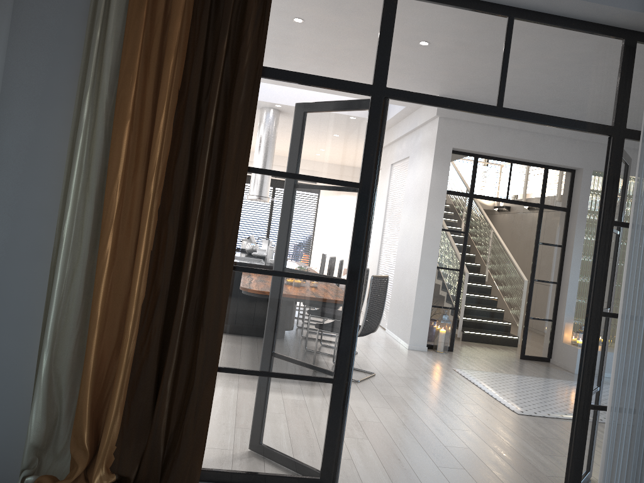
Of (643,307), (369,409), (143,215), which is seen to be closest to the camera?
(143,215)

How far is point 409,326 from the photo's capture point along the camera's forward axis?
736cm

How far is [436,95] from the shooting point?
118 inches

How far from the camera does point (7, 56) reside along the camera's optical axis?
2.52 metres

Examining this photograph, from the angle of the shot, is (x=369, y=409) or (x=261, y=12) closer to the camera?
(x=261, y=12)

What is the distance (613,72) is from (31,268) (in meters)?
3.20

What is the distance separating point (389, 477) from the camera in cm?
320

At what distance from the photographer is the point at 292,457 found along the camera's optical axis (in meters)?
2.91

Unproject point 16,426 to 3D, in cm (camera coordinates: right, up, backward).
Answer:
(-138, -90, -253)

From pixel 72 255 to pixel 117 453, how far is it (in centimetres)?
89

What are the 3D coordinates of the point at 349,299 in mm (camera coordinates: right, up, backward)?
(147, -379, -2931)

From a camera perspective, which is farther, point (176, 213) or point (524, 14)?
point (524, 14)

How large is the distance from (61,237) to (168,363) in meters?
0.72

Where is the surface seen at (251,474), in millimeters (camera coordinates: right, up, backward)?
(-361, -1274, -2869)

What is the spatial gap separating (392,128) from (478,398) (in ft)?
18.0

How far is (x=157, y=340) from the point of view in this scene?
8.14 ft

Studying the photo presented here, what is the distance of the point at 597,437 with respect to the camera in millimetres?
3124

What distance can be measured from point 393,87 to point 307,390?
1663 millimetres

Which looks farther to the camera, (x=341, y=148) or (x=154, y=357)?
(x=341, y=148)

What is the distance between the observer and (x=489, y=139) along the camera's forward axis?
7.41 m

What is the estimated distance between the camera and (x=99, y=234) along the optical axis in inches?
99.8

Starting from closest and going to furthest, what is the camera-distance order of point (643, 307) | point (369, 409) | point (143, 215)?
point (143, 215), point (643, 307), point (369, 409)

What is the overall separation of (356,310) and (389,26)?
59.6 inches
